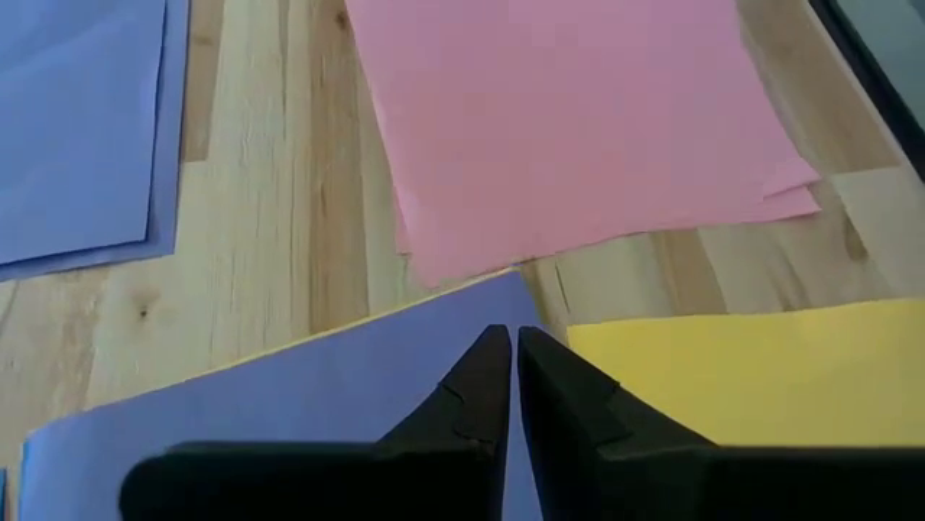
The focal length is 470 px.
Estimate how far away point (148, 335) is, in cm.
22.4
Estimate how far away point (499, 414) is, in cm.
6.4
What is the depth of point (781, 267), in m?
0.245
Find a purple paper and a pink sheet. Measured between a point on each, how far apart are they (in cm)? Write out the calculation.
Purple paper: at (328, 391), depth ≈ 21.4 cm
Pink sheet: at (580, 123), depth ≈ 27.9 cm
Difference in the image plane ≈ 19.4 cm
Depth difference = 27.9 - 21.4 = 6.5 cm
Distance = √(difference in the image plane² + depth difference²) = √(19.4² + 6.5²) = 20.5 cm
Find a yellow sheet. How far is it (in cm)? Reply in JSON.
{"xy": [804, 377], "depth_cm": 22.2}
